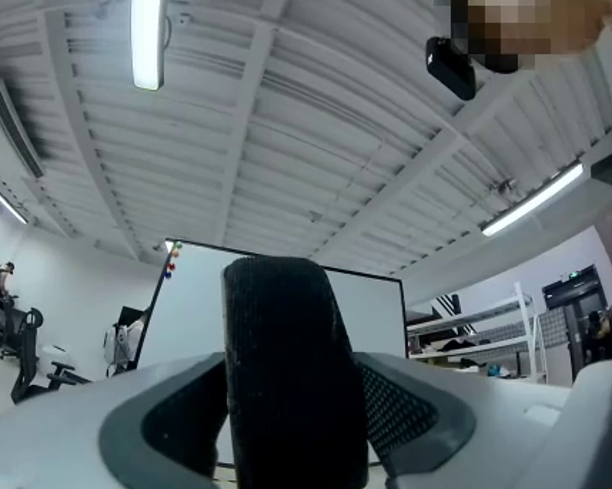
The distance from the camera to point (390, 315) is 1.02 m.
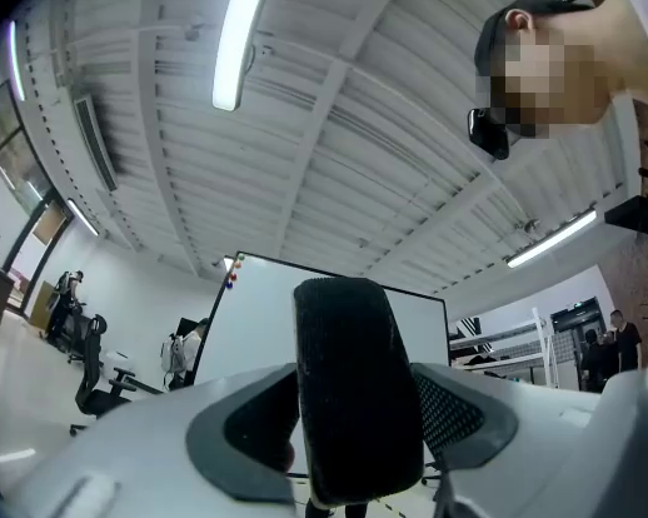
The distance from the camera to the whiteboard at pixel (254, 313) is 0.79 m.
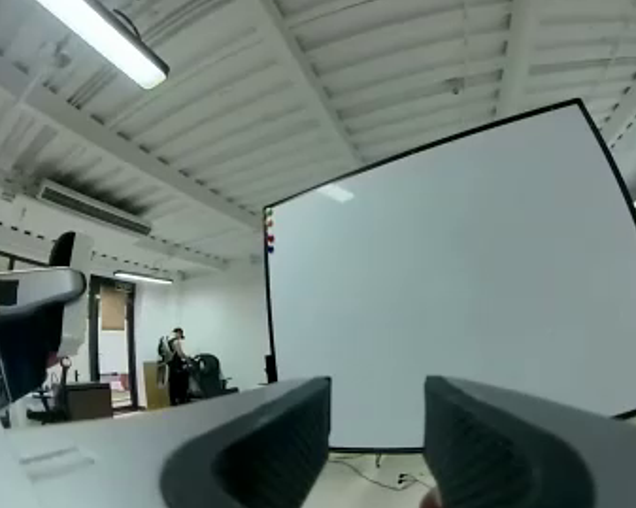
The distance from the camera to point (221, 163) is 2.92 m.
